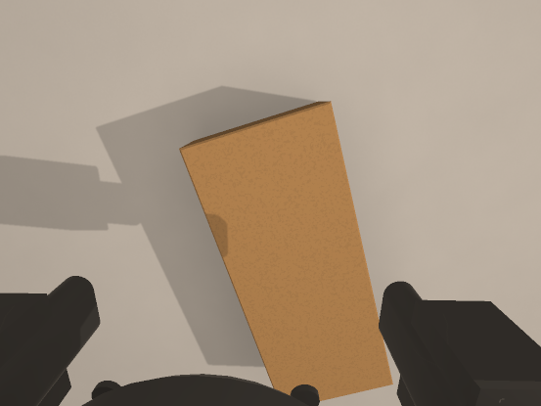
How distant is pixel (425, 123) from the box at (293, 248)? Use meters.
About 0.094 meters.
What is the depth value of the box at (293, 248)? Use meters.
About 0.145 meters.
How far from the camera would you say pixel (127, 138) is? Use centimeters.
About 15.8 centimeters.
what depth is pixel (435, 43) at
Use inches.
About 5.8 inches.
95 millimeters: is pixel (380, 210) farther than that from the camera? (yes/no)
Yes.
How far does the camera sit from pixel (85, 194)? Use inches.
About 6.6 inches.
